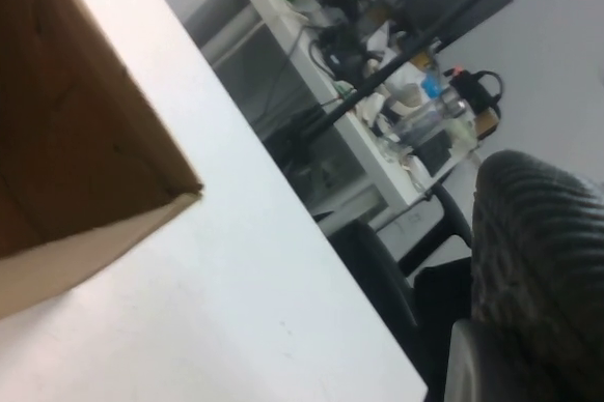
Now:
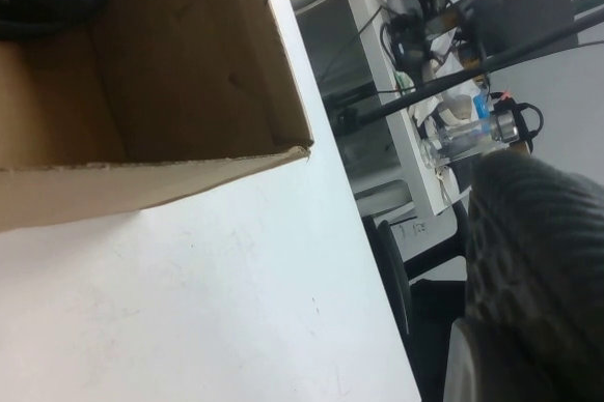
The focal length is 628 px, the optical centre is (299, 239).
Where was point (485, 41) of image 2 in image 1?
[421, 26]
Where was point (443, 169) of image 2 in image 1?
[408, 159]
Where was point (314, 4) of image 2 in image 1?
[239, 44]
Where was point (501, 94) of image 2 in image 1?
[453, 70]
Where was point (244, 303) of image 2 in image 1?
[204, 347]
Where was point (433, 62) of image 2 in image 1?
[371, 62]
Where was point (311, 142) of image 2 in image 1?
[201, 185]
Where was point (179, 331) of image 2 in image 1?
[136, 392]
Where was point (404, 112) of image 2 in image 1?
[352, 117]
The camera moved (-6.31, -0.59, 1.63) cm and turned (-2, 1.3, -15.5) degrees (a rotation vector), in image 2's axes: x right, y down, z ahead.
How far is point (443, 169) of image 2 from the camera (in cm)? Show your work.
Match in image 1: (408, 159)
Lens distortion: small
Without the rotation = (408, 159) rotated by (2, -1.3, 15.5) degrees = (414, 167)
Shift in x = 414 - 443 = -29 px
Pixels from centre = 414 - 299 = 115 px
Depth = (focal length × move right - pixels from centre × move ahead) / shift = (628 × (-6.31) - 115 × 1.63) / (-29) = (-3962.68 - 187.45) / (-29) = -4150.13 / (-29) = 143.1 cm
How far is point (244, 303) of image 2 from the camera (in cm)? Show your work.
Match in image 1: (204, 347)
Lens distortion: small
Without the rotation = (204, 347) rotated by (2, -1.3, 15.5) degrees = (168, 294)
Shift in x = 168 - 244 = -76 px
Pixels from centre = 168 - 299 = -131 px
Depth = (focal length × move right - pixels from centre × move ahead) / shift = (628 × (-6.31) - (-131) × 1.63) / (-76) = (-3962.68 - (-213.53)) / (-76) = -3749.15 / (-76) = 49.3 cm
